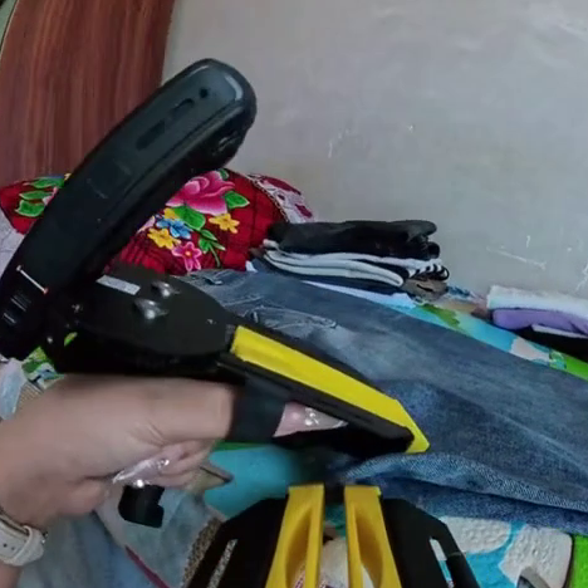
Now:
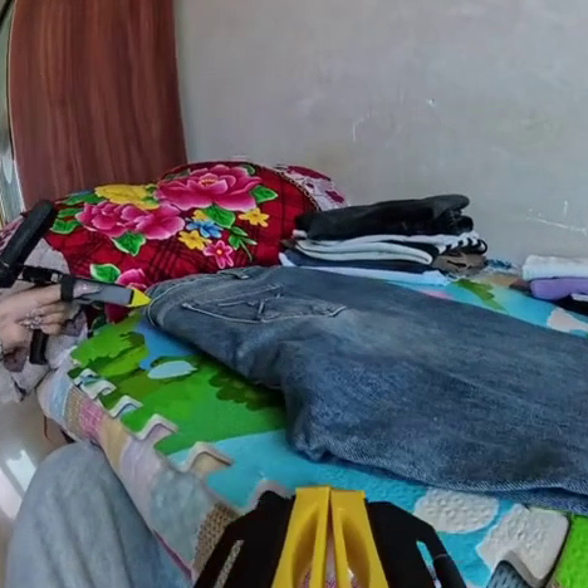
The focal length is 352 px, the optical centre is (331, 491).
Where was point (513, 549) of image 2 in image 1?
[530, 565]
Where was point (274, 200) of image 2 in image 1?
[245, 207]
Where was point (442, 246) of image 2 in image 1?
[412, 270]
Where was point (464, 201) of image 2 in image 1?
[431, 228]
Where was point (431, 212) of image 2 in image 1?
[405, 236]
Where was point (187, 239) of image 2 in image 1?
[157, 236]
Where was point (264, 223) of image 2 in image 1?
[234, 229]
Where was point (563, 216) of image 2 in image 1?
[524, 250]
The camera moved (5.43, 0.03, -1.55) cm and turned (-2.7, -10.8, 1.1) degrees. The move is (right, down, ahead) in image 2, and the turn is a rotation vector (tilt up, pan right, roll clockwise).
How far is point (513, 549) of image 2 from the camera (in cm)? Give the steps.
In image 1: (530, 565)
Lens distortion: too large to triangulate
Estimated depth ≈ 18.6 cm
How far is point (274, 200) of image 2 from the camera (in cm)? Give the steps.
In image 1: (245, 207)
Lens distortion: too large to triangulate
Estimated depth ≈ 78.9 cm
